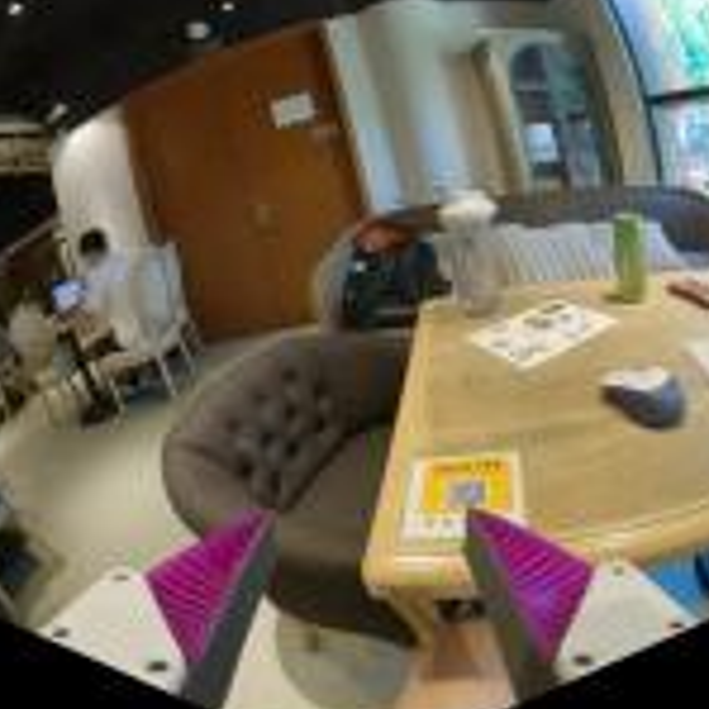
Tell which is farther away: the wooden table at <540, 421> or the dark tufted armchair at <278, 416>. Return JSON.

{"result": "dark tufted armchair"}

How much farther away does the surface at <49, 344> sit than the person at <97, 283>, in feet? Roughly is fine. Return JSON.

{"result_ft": 1}

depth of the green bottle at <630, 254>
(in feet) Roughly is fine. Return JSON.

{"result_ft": 2}

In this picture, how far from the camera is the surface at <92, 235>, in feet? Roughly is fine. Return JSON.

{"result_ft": 7}

